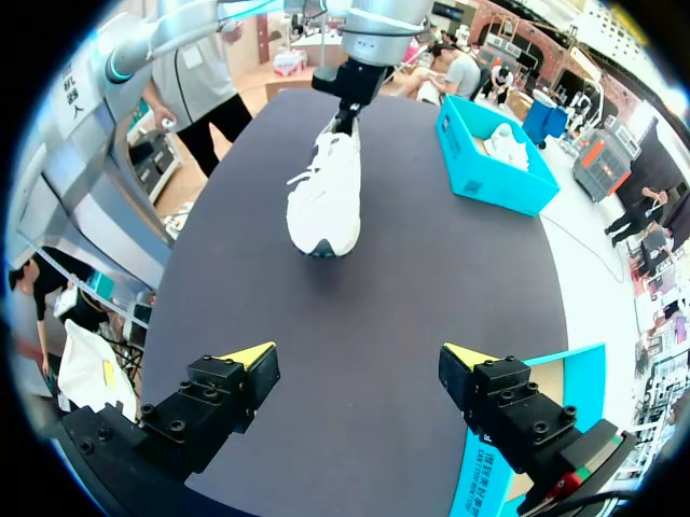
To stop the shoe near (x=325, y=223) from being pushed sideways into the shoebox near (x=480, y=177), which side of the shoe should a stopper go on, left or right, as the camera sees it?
Right.
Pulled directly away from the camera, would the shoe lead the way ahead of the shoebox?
No.
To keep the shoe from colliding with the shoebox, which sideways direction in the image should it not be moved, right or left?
Right.
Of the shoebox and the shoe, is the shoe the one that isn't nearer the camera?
No.
